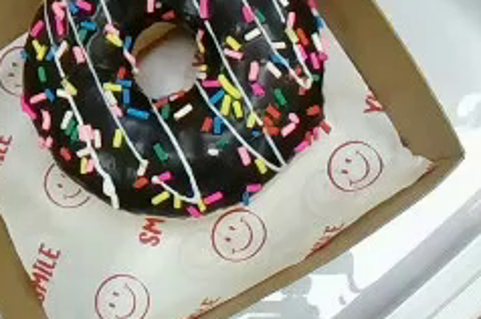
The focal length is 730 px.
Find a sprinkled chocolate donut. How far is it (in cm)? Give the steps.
Position in the image: (188, 154)
Opposite edges: (25, 66), (322, 66)
Span in the image = 322 - 25 = 297 px
Actual span ≈ 9.0 cm
Distance from the camera = focal length × actual span / span in the image = 730 × 9.0 / 297 = 22.1 cm
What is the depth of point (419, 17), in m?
0.23
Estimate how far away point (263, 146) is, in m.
0.21
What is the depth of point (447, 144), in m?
0.21
